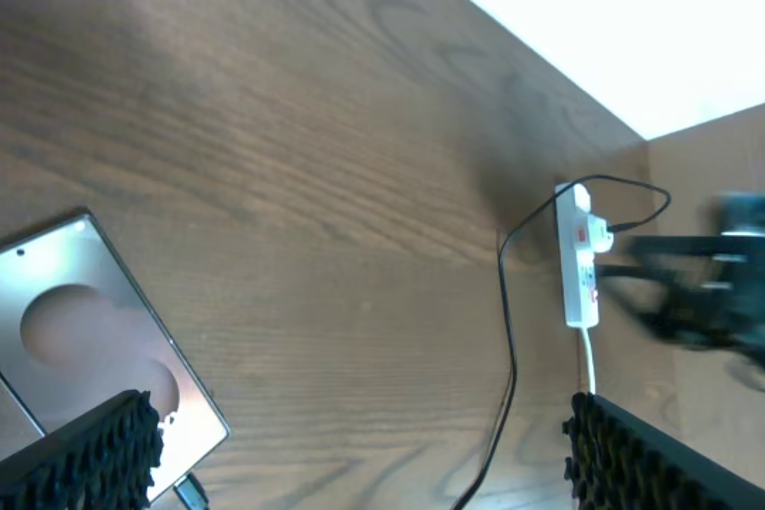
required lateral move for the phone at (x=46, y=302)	Left.
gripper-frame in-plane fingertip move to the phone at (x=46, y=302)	17.5 cm to the left; 5.7 cm down.
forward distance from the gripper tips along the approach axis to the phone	13.6 cm.
